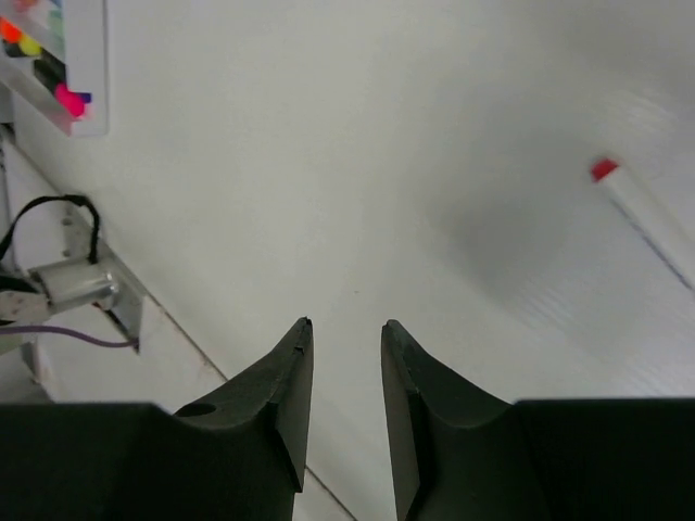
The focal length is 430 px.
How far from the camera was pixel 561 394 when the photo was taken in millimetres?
258

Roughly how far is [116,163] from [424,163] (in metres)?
0.399

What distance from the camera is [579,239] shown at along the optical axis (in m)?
0.227

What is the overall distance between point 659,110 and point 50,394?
48.13 inches

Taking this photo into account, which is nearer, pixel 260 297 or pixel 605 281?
pixel 605 281

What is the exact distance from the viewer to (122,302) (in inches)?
22.94

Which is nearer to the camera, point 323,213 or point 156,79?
point 323,213

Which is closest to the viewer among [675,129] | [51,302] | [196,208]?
[675,129]

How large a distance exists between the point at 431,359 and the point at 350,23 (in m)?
0.242

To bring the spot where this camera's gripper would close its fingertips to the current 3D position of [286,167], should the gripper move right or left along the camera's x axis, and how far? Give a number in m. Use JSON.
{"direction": "left", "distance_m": 0.052}

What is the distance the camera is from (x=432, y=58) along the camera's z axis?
0.801ft

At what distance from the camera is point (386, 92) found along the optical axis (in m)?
0.268

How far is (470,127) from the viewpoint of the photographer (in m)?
0.243

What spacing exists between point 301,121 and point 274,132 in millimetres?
31

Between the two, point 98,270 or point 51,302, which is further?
point 98,270

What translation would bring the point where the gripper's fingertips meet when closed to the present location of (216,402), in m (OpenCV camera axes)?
(-0.023, 0.004, -0.070)

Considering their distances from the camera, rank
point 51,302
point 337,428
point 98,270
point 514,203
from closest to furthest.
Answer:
point 514,203
point 337,428
point 51,302
point 98,270

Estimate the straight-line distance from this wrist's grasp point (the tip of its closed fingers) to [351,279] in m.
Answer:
0.183

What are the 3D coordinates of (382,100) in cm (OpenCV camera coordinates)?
(1.7, -10.5, 27.1)

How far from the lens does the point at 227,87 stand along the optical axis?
35.0 centimetres

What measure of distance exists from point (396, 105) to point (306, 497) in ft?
1.339

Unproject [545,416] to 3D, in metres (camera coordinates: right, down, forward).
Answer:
(0.015, 0.012, 0.034)

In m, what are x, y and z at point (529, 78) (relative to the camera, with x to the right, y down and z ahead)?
(0.090, -0.096, 0.218)

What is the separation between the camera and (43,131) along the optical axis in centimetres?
59.1

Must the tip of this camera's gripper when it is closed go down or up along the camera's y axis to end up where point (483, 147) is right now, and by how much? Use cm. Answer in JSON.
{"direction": "up", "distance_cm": 8.9}

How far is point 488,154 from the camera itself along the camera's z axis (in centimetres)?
24.2

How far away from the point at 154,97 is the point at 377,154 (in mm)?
263
